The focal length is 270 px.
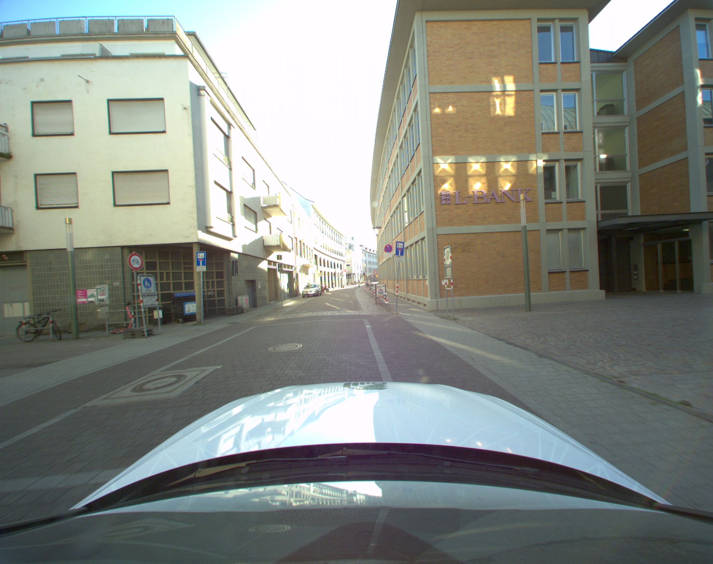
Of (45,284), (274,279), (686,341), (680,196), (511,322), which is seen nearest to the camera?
(686,341)

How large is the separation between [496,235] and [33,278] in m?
20.7

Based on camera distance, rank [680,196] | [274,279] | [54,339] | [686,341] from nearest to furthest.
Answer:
[686,341] < [54,339] < [680,196] < [274,279]

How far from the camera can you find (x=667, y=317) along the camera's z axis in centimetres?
741

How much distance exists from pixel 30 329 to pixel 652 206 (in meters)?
29.2

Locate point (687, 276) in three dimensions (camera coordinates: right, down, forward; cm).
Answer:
(1865, -23, 1528)

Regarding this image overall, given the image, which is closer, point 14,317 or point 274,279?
point 14,317

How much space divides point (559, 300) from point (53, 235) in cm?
2265

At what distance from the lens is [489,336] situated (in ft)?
21.9

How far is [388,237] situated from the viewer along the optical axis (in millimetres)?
24922

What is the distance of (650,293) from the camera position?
13.5 m

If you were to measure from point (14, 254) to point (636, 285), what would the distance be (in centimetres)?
3170

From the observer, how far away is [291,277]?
31082mm

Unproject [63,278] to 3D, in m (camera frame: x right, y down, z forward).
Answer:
(-13.03, -0.07, 11.68)

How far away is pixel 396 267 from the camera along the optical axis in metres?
21.1

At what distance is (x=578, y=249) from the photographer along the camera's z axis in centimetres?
1269

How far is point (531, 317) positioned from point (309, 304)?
13327 millimetres

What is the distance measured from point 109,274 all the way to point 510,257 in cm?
1803

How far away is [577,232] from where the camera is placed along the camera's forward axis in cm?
1268

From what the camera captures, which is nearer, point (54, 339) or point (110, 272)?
point (54, 339)

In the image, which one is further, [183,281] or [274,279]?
[274,279]

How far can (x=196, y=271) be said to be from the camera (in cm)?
1171

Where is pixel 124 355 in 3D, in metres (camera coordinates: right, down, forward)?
(-6.10, 1.89, 6.87)
